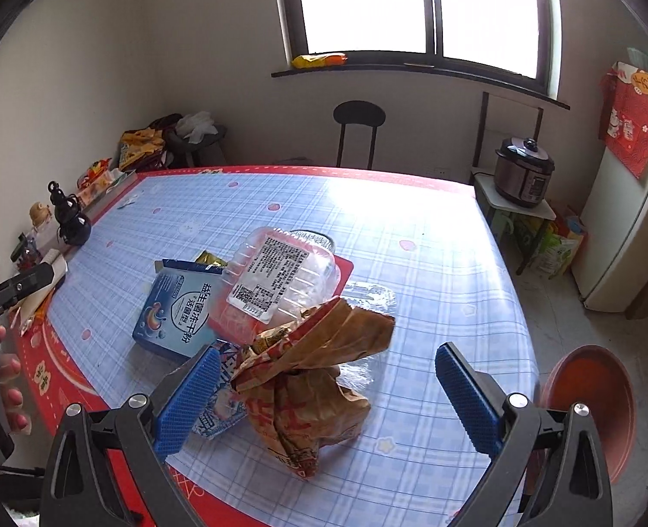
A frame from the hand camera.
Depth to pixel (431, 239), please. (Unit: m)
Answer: 0.404
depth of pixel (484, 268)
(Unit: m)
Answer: 0.329
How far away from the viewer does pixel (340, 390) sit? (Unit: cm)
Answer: 19.4
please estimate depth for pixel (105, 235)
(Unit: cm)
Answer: 56.5
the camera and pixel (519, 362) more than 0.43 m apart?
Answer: No
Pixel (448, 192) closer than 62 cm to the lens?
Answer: Yes
